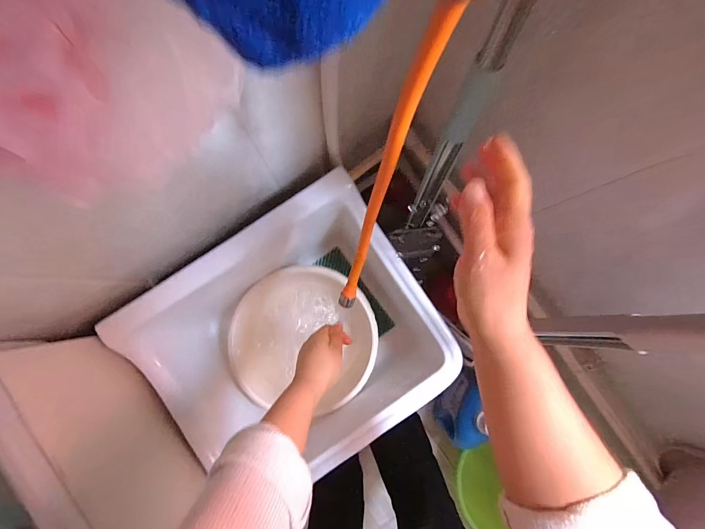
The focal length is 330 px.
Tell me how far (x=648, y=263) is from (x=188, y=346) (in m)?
0.72

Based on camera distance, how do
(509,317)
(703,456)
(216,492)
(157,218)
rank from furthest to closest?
(703,456) > (157,218) > (216,492) > (509,317)

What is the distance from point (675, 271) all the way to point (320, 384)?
1.394 feet

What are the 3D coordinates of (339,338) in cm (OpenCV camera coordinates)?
(-1.9, 10.6, 47.2)

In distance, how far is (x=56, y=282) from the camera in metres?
0.45

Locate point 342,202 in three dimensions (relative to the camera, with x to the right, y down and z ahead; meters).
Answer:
(-0.018, -0.113, 0.600)

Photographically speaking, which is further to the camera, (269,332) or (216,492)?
(269,332)

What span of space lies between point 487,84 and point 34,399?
76.0 centimetres

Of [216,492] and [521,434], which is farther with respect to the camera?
[216,492]

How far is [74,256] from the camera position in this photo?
44.3 cm

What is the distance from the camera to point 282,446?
0.31 meters

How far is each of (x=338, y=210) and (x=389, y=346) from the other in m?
0.38

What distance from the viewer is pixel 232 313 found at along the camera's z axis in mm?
702

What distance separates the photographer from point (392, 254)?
24.24 inches

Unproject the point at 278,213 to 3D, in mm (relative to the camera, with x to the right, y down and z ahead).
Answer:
(-126, -87, 567)

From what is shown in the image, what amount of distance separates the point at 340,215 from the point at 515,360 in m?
0.45

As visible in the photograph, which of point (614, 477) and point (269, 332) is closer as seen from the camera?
point (614, 477)

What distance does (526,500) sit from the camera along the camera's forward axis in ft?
0.83

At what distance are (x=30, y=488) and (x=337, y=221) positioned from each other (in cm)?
55.0

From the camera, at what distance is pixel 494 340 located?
9.21 inches

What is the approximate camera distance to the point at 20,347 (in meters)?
0.44

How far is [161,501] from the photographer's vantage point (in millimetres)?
449

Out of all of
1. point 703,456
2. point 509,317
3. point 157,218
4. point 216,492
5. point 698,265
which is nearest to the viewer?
point 509,317
